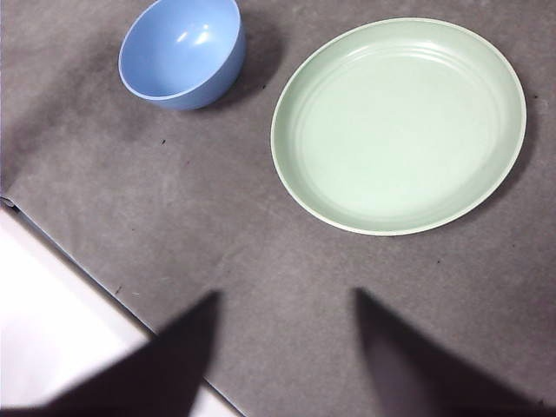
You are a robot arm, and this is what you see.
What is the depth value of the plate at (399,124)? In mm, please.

342

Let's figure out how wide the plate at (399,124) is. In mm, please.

198

